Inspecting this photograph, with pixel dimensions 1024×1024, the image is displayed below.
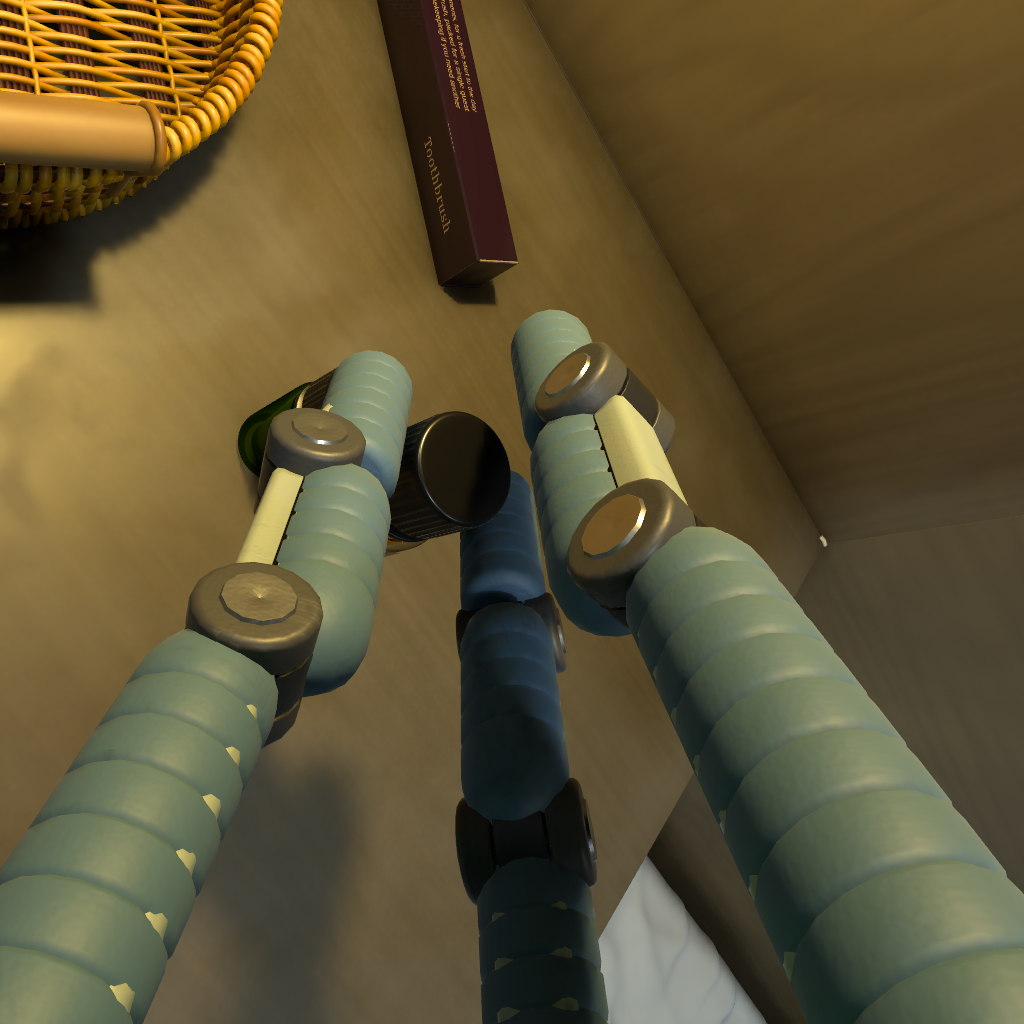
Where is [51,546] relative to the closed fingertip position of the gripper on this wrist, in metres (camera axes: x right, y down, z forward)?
(-0.121, 0.023, 0.075)

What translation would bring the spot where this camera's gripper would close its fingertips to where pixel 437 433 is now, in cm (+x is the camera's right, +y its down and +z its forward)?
(-0.6, -0.1, -0.9)

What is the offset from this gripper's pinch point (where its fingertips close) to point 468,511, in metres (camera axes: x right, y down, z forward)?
(-0.001, 0.013, -0.007)

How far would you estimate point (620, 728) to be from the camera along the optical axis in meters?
0.37

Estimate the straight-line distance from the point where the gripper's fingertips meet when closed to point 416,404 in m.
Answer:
0.17

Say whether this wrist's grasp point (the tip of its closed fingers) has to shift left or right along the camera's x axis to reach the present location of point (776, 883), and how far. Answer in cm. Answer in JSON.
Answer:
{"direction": "right", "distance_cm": 2.5}

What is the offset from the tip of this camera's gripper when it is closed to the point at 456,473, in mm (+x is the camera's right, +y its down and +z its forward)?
(-3, 6, -8)

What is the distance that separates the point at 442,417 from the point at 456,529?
2.1 cm

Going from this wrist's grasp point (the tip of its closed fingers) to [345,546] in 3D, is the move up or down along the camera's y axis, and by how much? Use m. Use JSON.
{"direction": "down", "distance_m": 0.018}

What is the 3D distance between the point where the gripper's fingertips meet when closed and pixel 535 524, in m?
0.02

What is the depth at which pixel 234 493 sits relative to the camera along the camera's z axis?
0.912ft

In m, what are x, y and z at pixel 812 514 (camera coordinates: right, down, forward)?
(0.170, 0.001, 0.490)

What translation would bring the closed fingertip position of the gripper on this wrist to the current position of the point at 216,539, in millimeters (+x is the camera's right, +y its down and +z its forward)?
(-86, 22, 106)

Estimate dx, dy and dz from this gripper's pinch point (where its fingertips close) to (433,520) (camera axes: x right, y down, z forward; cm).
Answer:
(-0.7, 1.5, -0.8)

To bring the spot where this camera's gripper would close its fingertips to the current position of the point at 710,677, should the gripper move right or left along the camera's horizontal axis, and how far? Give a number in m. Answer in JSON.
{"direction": "right", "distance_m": 0.024}

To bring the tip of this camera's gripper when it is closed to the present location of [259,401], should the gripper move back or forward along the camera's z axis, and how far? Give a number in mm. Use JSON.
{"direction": "forward", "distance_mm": 122}

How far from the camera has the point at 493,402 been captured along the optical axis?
1.162 feet

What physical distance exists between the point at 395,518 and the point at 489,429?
25 mm

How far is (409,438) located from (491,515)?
2.1 cm

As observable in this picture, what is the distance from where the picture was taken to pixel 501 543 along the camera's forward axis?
16.1cm
